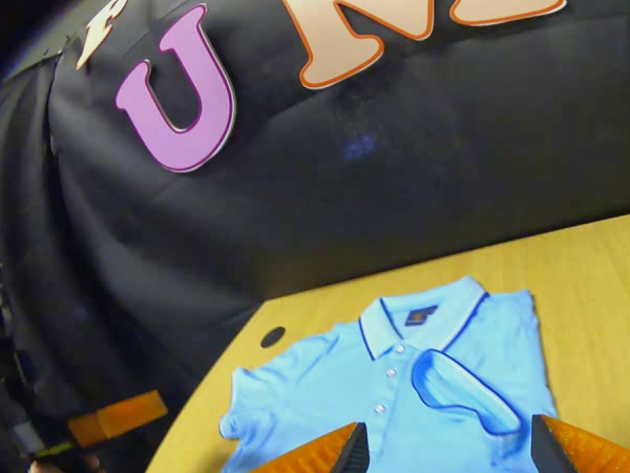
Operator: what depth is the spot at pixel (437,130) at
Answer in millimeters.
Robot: 389 millimeters.
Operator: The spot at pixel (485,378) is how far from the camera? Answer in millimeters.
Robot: 232 millimeters.
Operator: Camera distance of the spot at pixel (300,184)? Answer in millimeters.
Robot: 520 millimeters.
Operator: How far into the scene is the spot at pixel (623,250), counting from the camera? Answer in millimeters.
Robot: 248 millimeters.
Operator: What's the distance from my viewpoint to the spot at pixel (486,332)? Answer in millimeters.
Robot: 281 millimeters.
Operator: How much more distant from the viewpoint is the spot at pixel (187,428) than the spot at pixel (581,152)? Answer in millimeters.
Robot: 132 millimeters.
